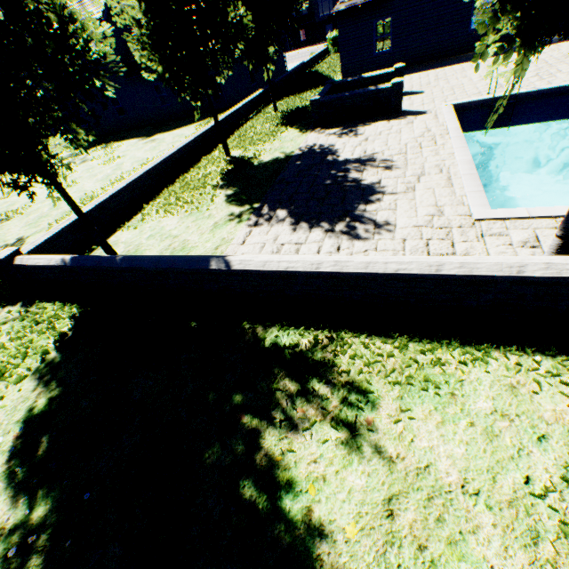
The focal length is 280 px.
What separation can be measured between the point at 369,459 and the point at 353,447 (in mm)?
184

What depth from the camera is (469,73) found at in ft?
42.9

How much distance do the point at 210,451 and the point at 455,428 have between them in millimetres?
2708

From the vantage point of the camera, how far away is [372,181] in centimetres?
738

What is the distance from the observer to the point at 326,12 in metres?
58.0

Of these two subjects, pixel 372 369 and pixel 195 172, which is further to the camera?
pixel 195 172

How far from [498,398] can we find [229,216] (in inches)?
269

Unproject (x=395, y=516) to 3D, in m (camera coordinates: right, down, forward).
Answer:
(0.99, 2.08, 2.54)

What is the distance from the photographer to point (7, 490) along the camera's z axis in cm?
354

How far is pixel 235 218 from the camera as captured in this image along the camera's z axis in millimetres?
7660

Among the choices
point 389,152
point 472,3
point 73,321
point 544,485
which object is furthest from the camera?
point 472,3

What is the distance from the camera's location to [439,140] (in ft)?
27.4

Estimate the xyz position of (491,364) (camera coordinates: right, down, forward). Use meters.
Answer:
(2.42, 0.94, 3.32)

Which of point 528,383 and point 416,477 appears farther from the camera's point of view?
point 528,383

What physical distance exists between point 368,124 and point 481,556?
12200mm

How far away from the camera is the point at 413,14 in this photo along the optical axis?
52.2 feet

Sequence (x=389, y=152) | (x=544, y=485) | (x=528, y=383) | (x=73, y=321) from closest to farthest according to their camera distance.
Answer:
(x=544, y=485) < (x=528, y=383) < (x=73, y=321) < (x=389, y=152)

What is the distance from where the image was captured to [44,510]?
3266 millimetres

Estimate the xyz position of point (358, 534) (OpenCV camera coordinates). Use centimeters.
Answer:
(66, 221, 251)

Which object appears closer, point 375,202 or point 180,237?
point 375,202

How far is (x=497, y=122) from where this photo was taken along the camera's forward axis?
10312mm

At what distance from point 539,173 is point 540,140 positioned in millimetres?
1334

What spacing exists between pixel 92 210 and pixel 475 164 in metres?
14.0
